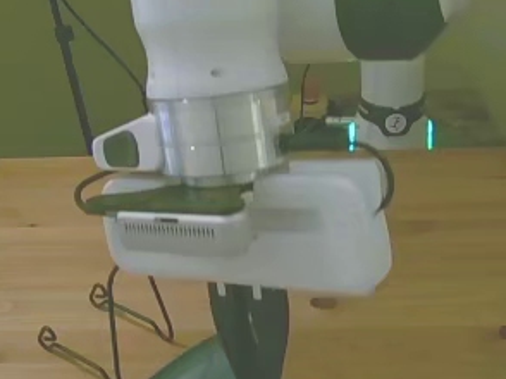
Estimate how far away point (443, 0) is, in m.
0.41
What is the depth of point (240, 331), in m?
0.45
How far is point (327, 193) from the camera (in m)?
0.38
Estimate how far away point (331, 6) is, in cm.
41.0
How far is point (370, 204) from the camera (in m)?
0.38
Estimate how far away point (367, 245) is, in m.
0.38
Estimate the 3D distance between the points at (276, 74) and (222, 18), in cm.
4.7
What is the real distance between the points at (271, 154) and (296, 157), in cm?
1.6
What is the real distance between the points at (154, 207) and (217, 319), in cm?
8.7
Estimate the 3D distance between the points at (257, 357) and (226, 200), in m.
0.11
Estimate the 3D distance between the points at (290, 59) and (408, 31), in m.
0.09
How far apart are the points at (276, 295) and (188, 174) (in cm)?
10.0
